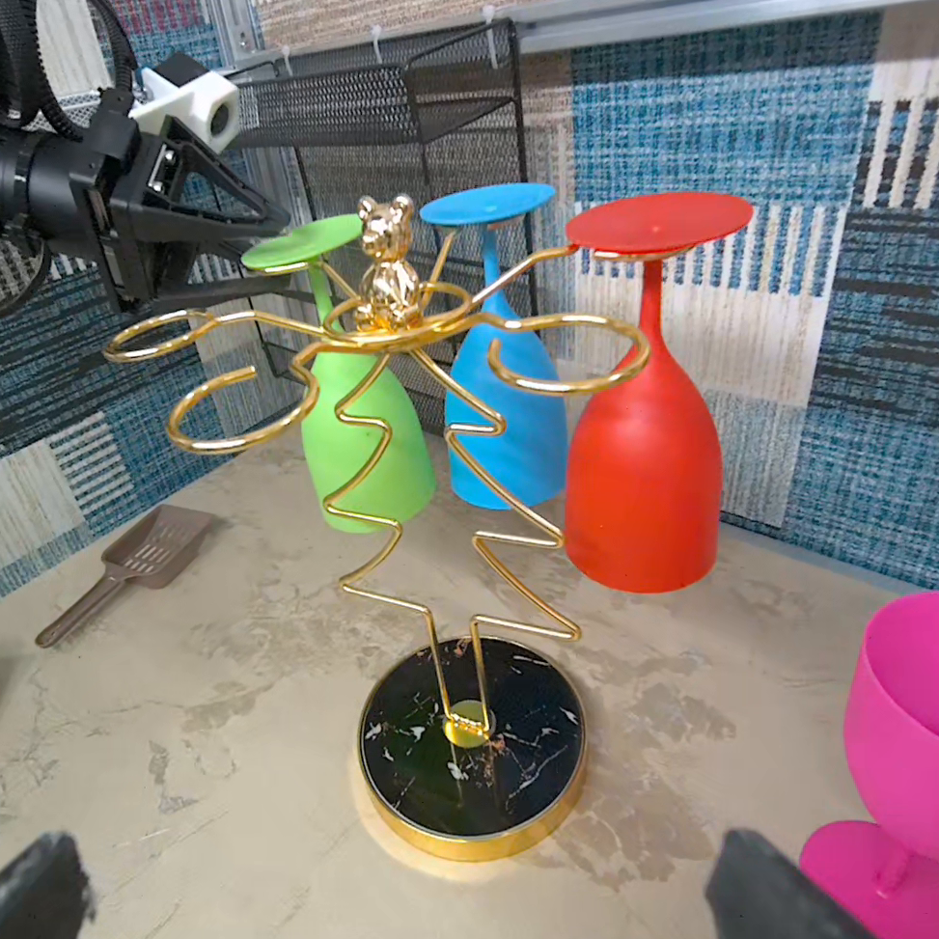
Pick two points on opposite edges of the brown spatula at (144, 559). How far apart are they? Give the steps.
Real size ≈ 20.4 cm
Opposite edges: (39, 646), (203, 511)
Size in the image = √((203 - 39)² + (646 - 511)²) = 212 px
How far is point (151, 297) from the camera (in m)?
0.37
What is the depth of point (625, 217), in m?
0.29
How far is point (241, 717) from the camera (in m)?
0.51
